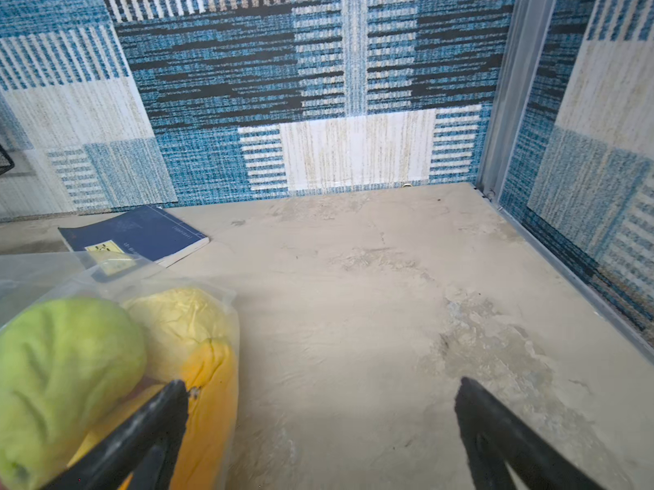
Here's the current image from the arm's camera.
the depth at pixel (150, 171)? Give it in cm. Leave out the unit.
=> 48.8
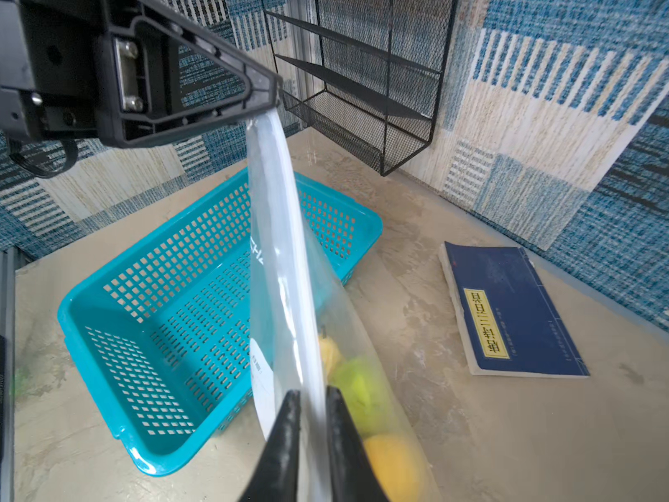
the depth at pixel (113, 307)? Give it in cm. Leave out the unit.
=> 36.1
